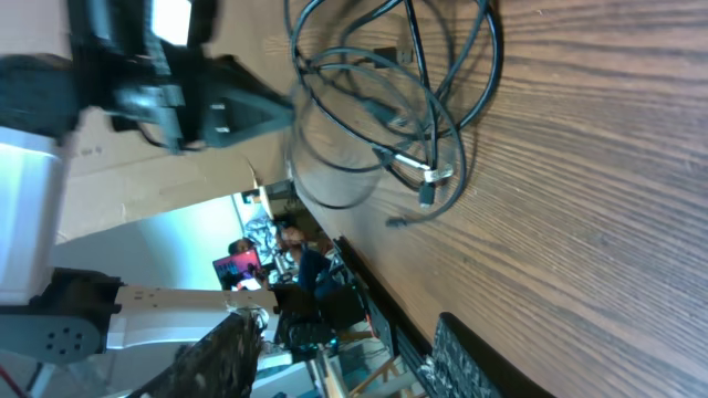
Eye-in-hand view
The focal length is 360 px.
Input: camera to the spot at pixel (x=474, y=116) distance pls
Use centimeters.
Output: About 23.5cm
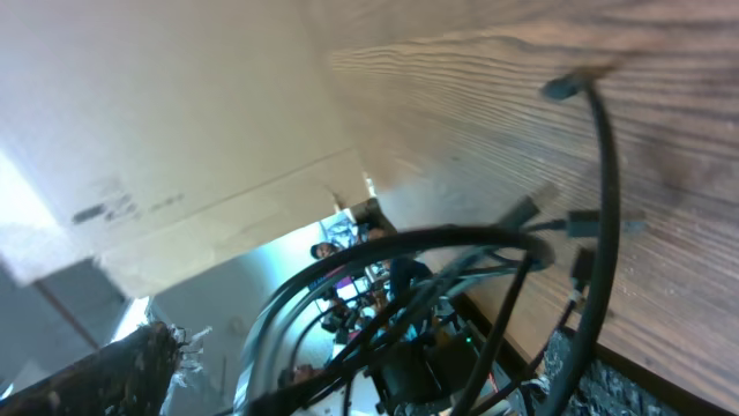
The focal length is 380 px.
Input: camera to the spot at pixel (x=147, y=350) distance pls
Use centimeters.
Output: About 7.9cm
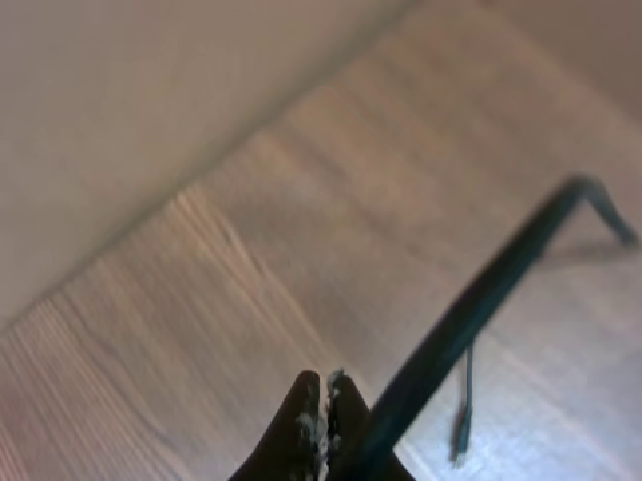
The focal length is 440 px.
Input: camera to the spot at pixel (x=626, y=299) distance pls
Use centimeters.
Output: About 37.6cm
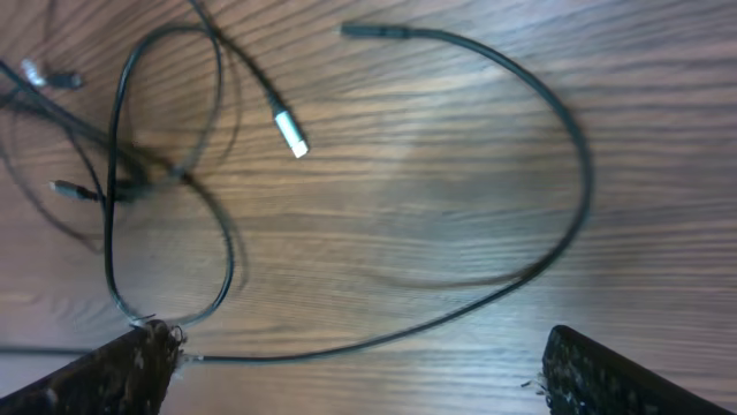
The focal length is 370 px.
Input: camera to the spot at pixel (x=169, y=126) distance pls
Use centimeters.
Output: About 27.4cm
